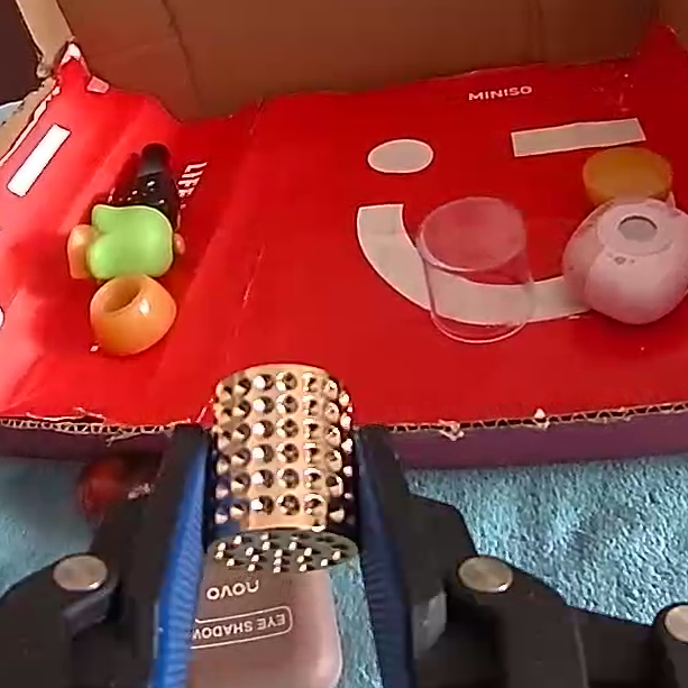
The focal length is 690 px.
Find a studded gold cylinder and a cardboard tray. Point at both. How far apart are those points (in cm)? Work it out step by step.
Studded gold cylinder: at (285, 492), depth ≈ 10.3 cm
Cardboard tray: at (497, 0), depth ≈ 33.7 cm
Difference in the image plane ≈ 21.4 cm
Depth difference = 33.7 − 10.3 = 23.4 cm
Total distance = √(difference in the image plane² + depth difference²) = √(21.4² + 23.4²) = 31.7 cm
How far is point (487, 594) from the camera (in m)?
0.074
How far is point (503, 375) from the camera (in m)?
0.213
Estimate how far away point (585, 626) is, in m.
0.071
